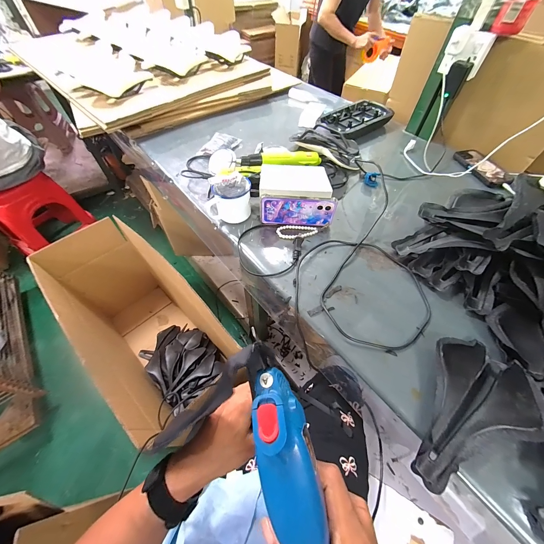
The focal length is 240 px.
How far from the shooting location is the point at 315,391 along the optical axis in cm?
52.6

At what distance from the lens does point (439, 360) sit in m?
0.381

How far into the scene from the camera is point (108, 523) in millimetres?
245

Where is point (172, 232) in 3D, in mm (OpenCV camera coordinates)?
(-493, -197, 1200)

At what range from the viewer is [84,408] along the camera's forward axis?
1.077 m

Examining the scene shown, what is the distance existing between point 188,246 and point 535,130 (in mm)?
1364

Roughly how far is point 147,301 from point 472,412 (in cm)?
140.1

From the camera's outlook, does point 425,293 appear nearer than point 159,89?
Yes

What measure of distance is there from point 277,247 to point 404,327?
0.975ft

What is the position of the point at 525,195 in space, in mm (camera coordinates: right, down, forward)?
(478, -144, 455)

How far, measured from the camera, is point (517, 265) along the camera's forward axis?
422 millimetres

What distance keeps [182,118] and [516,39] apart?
0.953 meters

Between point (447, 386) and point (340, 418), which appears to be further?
point (340, 418)

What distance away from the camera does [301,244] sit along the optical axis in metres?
0.533

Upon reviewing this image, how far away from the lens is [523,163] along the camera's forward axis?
72.4 cm

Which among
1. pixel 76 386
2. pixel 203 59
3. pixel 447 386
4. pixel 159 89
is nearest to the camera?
pixel 447 386

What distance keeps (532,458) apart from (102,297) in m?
1.490

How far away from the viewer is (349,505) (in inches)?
7.08

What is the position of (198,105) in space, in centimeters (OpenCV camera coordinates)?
(-26.0, -58.8, 85.5)

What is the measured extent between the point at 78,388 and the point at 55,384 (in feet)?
0.344

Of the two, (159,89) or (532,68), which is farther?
(159,89)

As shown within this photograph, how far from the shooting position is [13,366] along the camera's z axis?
990mm

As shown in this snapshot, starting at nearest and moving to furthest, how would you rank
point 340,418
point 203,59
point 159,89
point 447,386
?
point 447,386 < point 340,418 < point 159,89 < point 203,59
